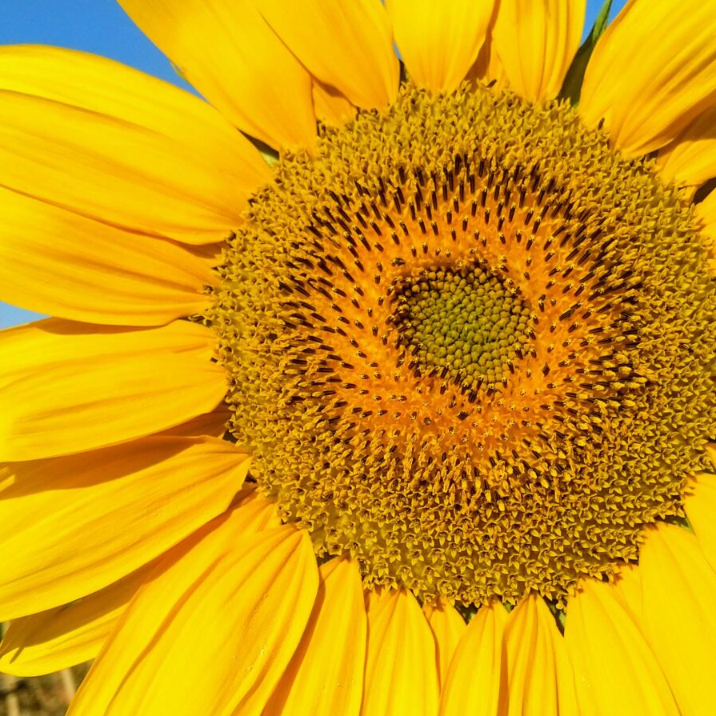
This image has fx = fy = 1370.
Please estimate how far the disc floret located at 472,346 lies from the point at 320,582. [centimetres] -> 6.1 centimeters.
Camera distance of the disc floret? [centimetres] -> 30.0 centimeters.
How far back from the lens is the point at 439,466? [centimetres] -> 29.6 centimeters.
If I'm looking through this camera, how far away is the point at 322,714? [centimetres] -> 28.3 centimeters.
